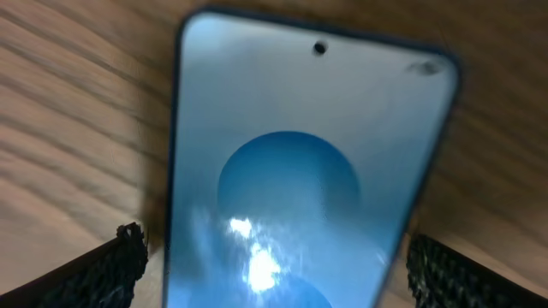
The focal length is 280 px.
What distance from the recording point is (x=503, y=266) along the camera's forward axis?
9.8cm

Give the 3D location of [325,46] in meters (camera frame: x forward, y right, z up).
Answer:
(0.072, 0.013, 0.028)

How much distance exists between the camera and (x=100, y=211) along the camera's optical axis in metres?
0.100

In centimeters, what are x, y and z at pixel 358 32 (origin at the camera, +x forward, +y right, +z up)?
(7.8, 2.3, 3.5)

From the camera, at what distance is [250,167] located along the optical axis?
83 mm

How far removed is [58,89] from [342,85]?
0.287ft

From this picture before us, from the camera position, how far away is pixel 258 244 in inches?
3.57

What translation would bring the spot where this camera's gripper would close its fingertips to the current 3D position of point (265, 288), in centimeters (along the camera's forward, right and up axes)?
(0.1, -0.3, -1.3)

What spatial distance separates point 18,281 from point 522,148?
19.0cm

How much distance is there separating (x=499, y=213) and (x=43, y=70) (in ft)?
0.507

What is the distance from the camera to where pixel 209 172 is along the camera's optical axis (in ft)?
0.279

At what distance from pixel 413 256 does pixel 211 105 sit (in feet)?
0.272

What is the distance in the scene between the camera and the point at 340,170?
0.082 metres

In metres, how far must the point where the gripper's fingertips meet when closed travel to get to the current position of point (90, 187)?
0.068

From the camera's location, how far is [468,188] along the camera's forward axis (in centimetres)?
9.0

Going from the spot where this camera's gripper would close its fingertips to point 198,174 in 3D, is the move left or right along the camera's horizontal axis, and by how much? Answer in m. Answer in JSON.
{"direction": "left", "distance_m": 0.023}

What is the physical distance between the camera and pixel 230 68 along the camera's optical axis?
0.246 ft

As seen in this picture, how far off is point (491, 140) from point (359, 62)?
5.0 cm

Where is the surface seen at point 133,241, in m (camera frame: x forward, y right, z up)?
(0.096, -0.049, -0.030)

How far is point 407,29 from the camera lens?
7.7 centimetres

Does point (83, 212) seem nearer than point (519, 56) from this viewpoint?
No

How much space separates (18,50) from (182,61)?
54 millimetres
